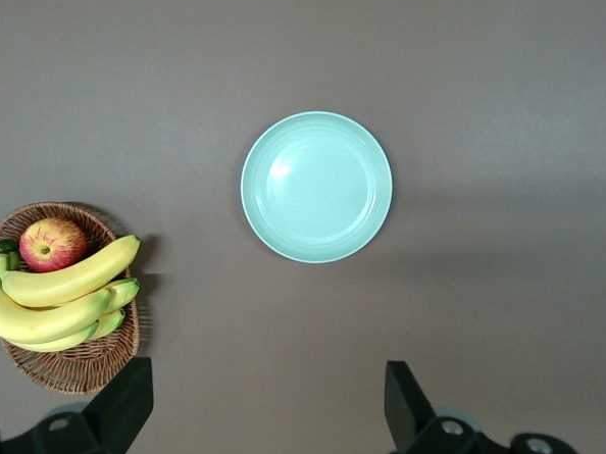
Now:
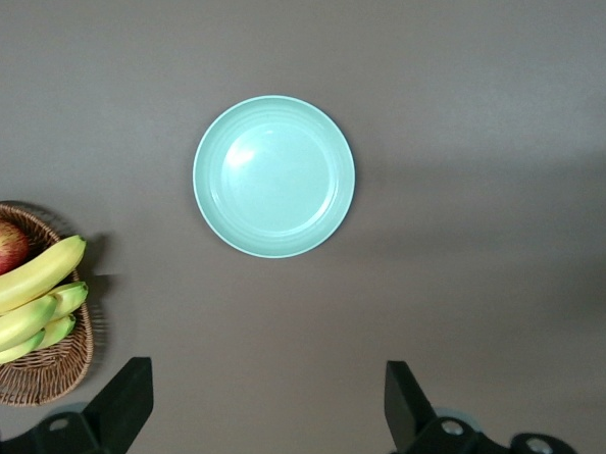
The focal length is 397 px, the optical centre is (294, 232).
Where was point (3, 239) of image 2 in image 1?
[68, 235]
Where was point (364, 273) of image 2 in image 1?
[397, 282]
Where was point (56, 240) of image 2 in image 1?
[113, 238]
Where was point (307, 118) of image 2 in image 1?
[349, 133]
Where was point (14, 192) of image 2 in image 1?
[76, 194]
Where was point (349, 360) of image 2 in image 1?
[380, 366]
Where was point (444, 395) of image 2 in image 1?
[472, 405]
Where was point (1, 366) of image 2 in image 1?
[53, 355]
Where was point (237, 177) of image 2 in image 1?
[280, 186]
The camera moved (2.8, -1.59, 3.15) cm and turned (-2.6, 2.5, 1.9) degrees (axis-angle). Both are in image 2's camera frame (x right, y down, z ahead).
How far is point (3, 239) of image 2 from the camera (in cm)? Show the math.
Match in image 1: (68, 235)
Lens distortion: small
Without the rotation = (68, 235) rotated by (2.6, -2.5, -1.9) degrees = (44, 225)
Disparity in x = 44 - 3 = 41 px
Pixels from centre = 44 - 294 = -250 px
Depth = (focal length * move right - pixels from centre * move ahead) / disparity = (397 * 2.8 - (-250) * 3.15) / 41 = (1111.6 - (-787.5)) / 41 = 1899.1 / 41 = 46.3 cm
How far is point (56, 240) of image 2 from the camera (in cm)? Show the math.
Match in image 1: (113, 238)
Lens distortion: small
Without the rotation = (113, 238) rotated by (2.6, -2.5, -1.9) degrees = (92, 226)
Disparity in x = 92 - 56 = 36 px
Pixels from centre = 92 - 294 = -202 px
Depth = (focal length * move right - pixels from centre * move ahead) / disparity = (397 * 2.8 - (-202) * 3.15) / 36 = (1111.6 - (-636.3)) / 36 = 1747.9 / 36 = 48.6 cm
